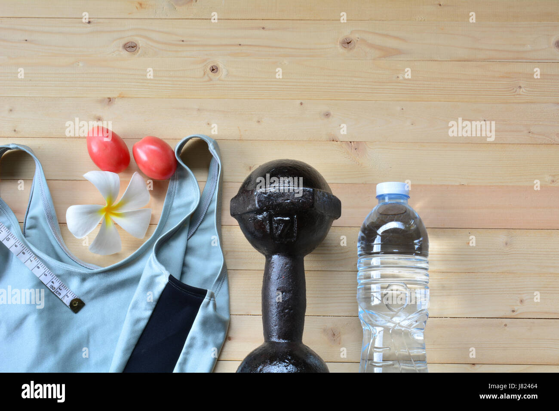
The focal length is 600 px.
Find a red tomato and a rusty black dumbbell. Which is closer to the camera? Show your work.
Red tomato: pixel (107, 150), depth ≈ 56.5 cm
Rusty black dumbbell: pixel (284, 243), depth ≈ 50.1 cm
Depths: 50.1 < 56.5
Closer: rusty black dumbbell
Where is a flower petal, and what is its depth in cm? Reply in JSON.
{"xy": [134, 221], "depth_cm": 56.4}
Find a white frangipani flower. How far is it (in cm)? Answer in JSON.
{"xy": [112, 212], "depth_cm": 56.2}
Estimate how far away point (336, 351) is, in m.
0.560
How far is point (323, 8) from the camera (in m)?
0.607
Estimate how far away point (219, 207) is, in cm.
58.0
